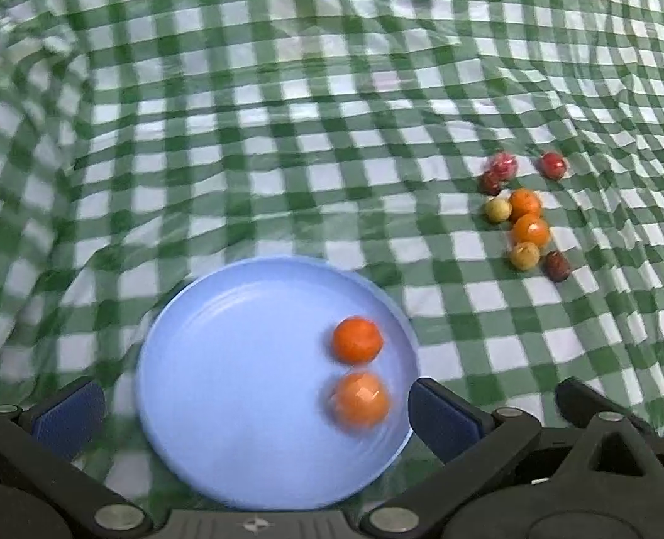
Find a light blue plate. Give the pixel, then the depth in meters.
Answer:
(248, 351), 0.344 meters

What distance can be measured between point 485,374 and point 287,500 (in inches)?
7.06

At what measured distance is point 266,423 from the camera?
0.311 metres

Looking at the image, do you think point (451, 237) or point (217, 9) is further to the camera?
point (217, 9)

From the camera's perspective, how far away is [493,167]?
49.3cm

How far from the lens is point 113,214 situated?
0.416 m

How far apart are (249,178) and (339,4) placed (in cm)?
28.9

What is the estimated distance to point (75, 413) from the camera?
0.105 m

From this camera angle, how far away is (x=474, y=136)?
21.20 inches

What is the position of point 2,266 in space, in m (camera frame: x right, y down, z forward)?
(-0.250, -0.002, 0.295)

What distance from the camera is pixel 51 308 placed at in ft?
1.114

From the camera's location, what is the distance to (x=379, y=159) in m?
0.501

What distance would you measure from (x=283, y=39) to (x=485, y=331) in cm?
43.7

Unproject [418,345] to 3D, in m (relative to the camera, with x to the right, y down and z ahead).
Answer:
(0.069, 0.060, 0.365)

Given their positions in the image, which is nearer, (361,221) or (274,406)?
(274,406)

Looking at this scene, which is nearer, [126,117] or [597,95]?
[126,117]

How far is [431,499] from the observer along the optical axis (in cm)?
6.7
